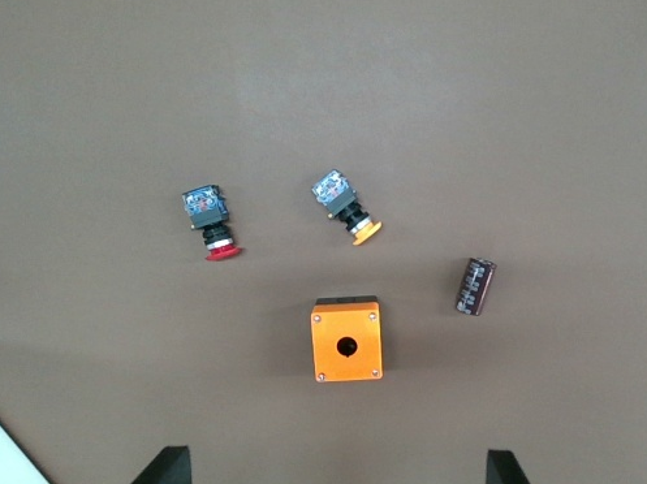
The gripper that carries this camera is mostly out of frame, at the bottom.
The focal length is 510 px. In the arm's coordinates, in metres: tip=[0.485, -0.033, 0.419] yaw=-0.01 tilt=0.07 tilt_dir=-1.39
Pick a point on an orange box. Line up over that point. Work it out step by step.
Orange box: at (345, 322)
Going straight down, the gripper lands at: (358, 262)
Offset right in the image ~ -0.013 m
Offset up in the image ~ -0.054 m
Image right, in the arm's axes = (cos(yaw), sin(yaw)) = (cos(-0.01), sin(-0.01)) = (1.000, -0.010)
Image up, in the arm's axes = (-sin(yaw), cos(yaw)) = (0.010, 1.000)
Move = offset right * image right + offset up * image up = -0.013 * (1.000, -0.010) + (-0.054) * (0.010, 1.000) = (-0.014, -0.054) m
Goal = tip + move = (0.485, -0.033) + (-0.014, -0.054) = (0.471, -0.087) m
Length of the move = sqrt((-0.014)**2 + (-0.054)**2) = 0.056 m
Lined up to begin with (within 0.02 m)? 0.056 >= 0.02, so no
